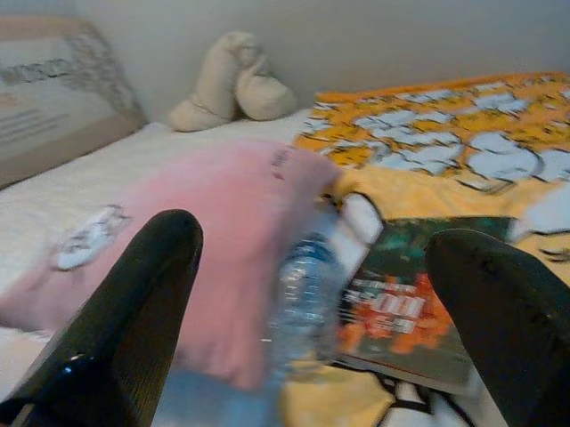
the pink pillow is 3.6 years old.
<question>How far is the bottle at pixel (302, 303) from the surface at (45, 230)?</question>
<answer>59.1 cm</answer>
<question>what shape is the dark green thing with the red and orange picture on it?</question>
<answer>flat and rectangular</answer>
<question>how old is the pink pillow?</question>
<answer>3.6 years</answer>
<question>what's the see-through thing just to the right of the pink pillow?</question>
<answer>it's a clear water bottle.</answer>
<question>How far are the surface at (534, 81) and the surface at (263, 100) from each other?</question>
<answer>81.0 cm</answer>
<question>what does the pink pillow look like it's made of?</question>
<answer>soft fabric</answer>
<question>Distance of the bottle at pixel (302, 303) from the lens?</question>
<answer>33.4 cm</answer>
